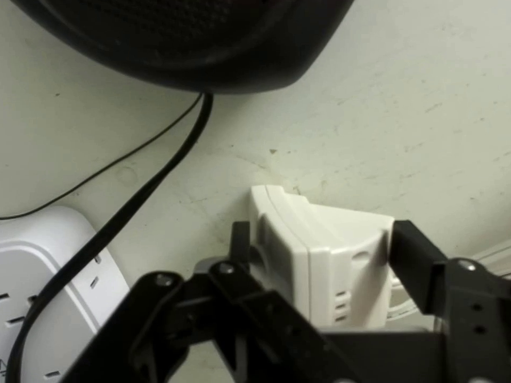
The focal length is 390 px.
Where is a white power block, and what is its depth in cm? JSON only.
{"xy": [322, 244], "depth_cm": 14.5}
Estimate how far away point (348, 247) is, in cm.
14.9
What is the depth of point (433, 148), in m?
0.187
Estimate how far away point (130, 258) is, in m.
0.207
